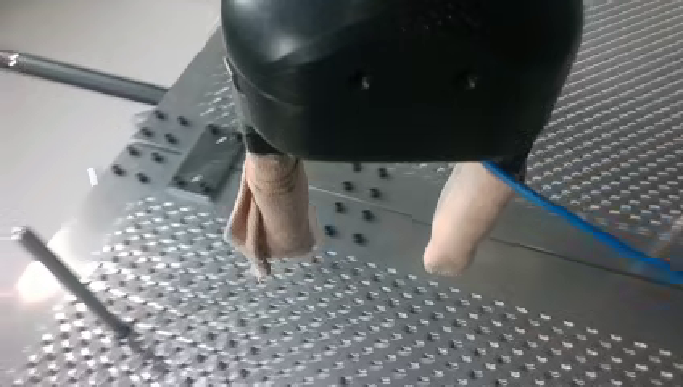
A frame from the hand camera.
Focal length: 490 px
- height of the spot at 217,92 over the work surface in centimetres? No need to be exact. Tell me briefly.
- Measured up from the work surface, the spot at 217,92 is at 0cm.
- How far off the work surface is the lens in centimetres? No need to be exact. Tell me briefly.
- The lens's height over the work surface is 41cm.
